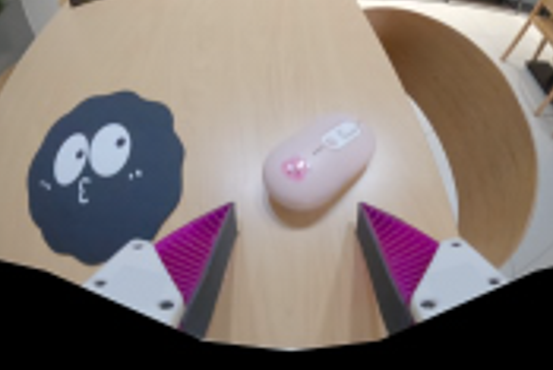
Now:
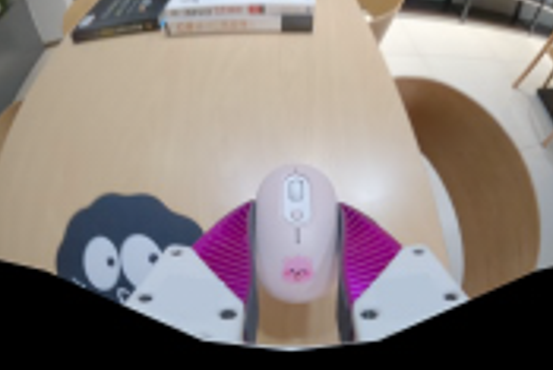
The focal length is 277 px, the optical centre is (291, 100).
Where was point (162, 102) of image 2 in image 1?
[149, 29]
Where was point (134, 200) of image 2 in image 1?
[115, 97]
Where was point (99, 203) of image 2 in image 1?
[83, 107]
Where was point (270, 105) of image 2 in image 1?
[243, 21]
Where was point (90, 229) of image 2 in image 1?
[70, 130]
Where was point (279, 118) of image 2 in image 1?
[251, 28]
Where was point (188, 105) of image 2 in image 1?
[171, 28]
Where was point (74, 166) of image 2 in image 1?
[65, 86]
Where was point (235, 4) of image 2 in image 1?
out of view
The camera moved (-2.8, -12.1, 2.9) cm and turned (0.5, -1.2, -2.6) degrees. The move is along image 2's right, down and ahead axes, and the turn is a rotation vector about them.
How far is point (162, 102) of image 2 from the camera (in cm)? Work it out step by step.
In image 1: (149, 29)
Lens distortion: too large to triangulate
Depth ≈ 35.9 cm
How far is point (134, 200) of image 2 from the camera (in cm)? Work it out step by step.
In image 1: (115, 97)
Lens distortion: too large to triangulate
Depth ≈ 25.6 cm
